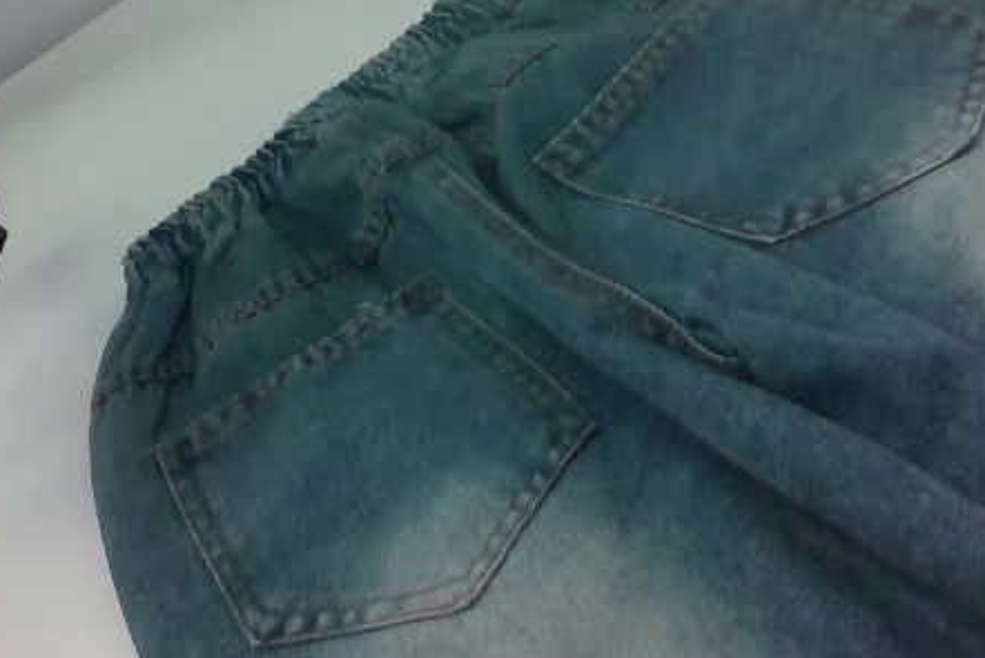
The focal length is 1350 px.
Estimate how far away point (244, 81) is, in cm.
75.8
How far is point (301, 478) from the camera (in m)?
0.448
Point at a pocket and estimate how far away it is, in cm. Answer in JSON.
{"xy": [359, 491], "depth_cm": 42.9}
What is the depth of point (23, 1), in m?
0.978
